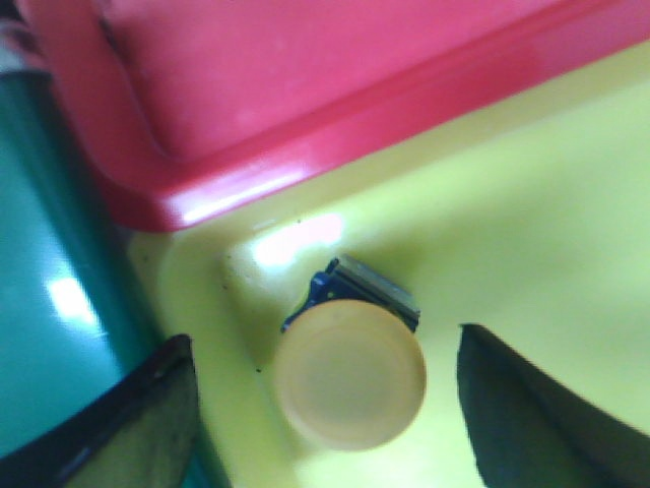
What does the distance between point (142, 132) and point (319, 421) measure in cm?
12.8

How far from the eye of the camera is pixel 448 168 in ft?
0.624

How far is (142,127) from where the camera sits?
19.3 cm

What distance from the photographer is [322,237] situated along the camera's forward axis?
0.198 metres

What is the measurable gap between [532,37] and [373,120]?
53mm

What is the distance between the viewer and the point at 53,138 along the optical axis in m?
0.137

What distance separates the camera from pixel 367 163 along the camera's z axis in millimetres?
178

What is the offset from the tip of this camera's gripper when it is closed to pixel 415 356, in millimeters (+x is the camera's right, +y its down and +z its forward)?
(20, -1, 7)

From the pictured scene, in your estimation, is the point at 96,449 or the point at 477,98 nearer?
the point at 96,449

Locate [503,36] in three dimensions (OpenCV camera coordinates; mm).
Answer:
(59, -64, 164)

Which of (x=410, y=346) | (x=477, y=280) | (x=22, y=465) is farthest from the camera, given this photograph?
(x=477, y=280)

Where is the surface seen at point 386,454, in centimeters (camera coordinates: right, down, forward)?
(2.7, 9.2, 20.8)

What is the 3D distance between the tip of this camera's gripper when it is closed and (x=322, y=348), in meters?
0.009

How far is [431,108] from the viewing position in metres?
0.158

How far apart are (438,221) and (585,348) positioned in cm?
7.4

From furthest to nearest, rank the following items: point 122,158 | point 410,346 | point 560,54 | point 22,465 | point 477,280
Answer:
point 477,280, point 122,158, point 560,54, point 410,346, point 22,465

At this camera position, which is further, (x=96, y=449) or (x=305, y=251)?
(x=305, y=251)

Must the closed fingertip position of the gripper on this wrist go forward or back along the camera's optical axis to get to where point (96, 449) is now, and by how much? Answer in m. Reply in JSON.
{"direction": "back", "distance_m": 0.046}

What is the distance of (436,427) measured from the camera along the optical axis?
20.4 centimetres

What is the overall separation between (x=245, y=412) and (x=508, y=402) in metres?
0.129

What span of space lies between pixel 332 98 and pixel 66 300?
11.2 centimetres

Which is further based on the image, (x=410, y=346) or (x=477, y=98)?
(x=477, y=98)

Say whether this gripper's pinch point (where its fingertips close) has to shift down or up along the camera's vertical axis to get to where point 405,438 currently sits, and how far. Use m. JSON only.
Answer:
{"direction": "down", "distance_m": 0.053}

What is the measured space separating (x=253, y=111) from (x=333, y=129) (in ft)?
0.147

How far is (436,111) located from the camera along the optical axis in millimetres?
158

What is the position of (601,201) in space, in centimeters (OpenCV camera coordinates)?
(10.4, -1.1, 18.7)

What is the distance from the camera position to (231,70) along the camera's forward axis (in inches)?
7.59
